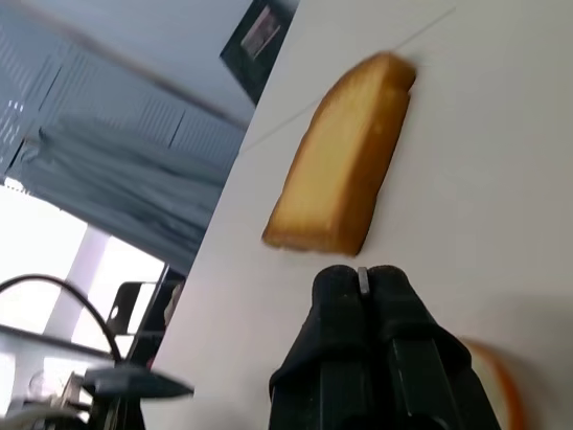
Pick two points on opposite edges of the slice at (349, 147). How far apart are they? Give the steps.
Actual span ≈ 13.7 cm
Edges: (308, 249), (389, 53)
Span in pixels = sqrt((389 - 308)^2 + (249 - 53)^2) = 212 px
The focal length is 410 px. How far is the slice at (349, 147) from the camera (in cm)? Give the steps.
Distance = focal length * actual span / span in pixels = 410 * 13.7 / 212 = 26.5 cm
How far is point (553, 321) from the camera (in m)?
0.12
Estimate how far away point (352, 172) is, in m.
0.24
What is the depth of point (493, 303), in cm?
14.6
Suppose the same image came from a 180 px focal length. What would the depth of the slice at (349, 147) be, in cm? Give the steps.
Distance = focal length * actual span / span in pixels = 180 * 13.7 / 212 = 11.6 cm
